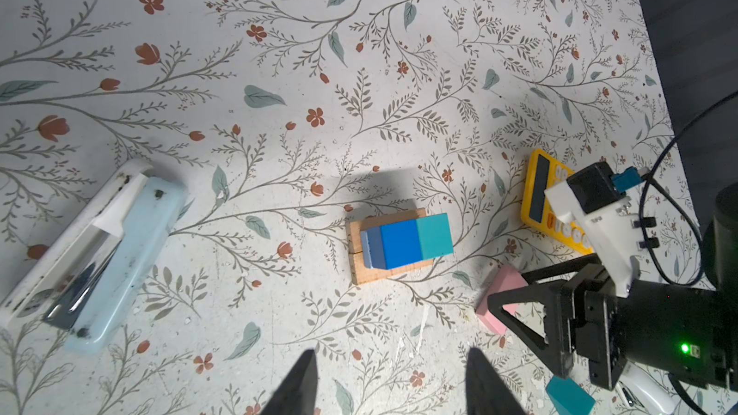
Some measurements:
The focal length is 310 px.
Query: Sweeping a ruler's edge bottom-to-top across the picture, which object does it meet first, the yellow calculator or the teal block seen at (434, 234)?
Result: the teal block
Query: Which half of the photo, right or left, would you crop off to keep the stapler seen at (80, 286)?
Result: right
Query: Would a person facing the camera see the yellow calculator to the right of the teal block seen at (434, 234)?
Result: no
Query: If the arm swaps the places of the teal block seen at (434, 234) and the stapler, which way does the stapler travel in the image, left or right?
Result: right
Query: Gripper's trailing side when heading for the yellow calculator, camera view: right or left?
Result: left
